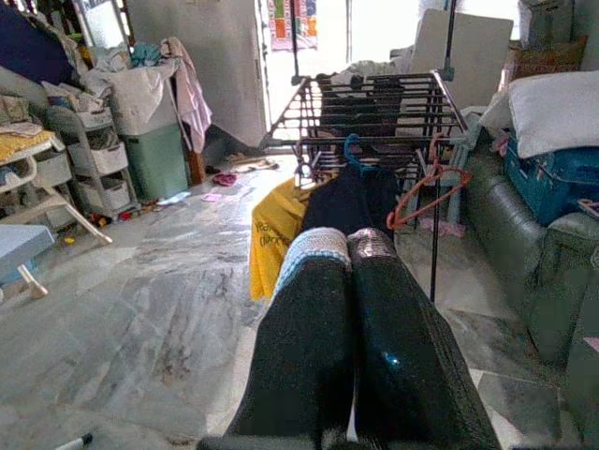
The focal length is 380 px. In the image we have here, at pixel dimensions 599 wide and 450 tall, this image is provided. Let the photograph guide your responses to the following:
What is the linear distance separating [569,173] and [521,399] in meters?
0.728

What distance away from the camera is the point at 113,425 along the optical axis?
4.011ft

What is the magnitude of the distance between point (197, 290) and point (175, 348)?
0.352 m

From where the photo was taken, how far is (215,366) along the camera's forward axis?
1390mm

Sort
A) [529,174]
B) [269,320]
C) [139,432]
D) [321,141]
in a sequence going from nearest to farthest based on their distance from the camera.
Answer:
[269,320]
[321,141]
[139,432]
[529,174]

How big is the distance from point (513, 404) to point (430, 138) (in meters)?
0.892

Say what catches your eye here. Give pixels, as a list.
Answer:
- orange hanger [421,193]
- dark drying rack [375,103]

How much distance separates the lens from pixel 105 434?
119.7 centimetres

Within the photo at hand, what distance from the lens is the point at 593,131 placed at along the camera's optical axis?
3.655 ft

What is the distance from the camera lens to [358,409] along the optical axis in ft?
0.218

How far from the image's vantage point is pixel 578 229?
1059 mm

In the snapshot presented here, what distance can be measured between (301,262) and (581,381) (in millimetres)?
1269

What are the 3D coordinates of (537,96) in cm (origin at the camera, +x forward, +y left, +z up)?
(122.6, -78.7, 41.9)

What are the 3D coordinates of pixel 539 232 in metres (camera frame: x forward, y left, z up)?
(1.277, -0.825, -0.032)

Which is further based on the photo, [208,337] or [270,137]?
[208,337]

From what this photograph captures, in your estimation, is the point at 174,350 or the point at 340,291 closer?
the point at 340,291

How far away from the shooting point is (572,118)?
1.142m

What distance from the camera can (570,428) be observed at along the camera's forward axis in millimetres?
1111
